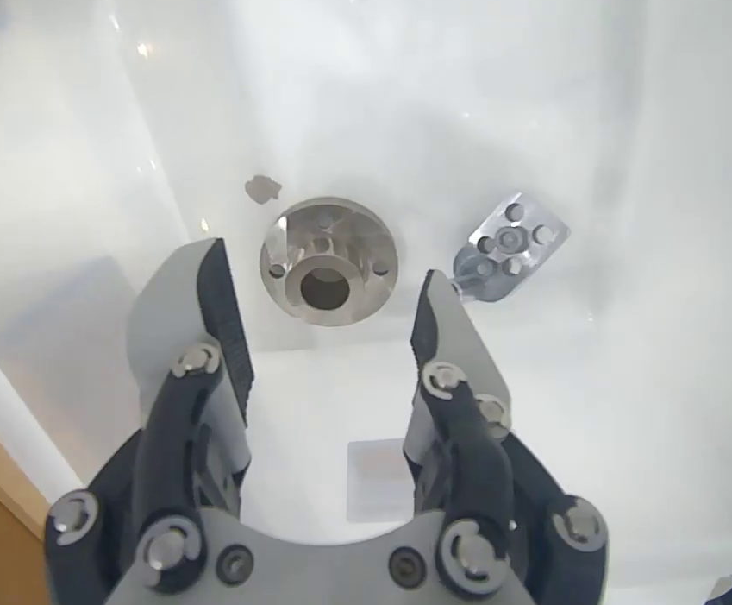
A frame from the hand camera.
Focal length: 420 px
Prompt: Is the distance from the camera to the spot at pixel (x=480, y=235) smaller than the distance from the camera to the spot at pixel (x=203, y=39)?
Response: No

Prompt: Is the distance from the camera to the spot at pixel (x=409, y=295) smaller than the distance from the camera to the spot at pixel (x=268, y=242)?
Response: No

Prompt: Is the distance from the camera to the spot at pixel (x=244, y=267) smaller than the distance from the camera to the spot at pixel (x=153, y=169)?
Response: No

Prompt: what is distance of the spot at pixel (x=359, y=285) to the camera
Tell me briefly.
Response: About 15.5 cm.

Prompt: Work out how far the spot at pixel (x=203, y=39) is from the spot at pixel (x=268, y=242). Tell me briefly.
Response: I'd say 7.0 cm.

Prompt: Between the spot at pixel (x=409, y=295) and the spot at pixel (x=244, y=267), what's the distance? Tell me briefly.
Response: Close to 7.0 cm.

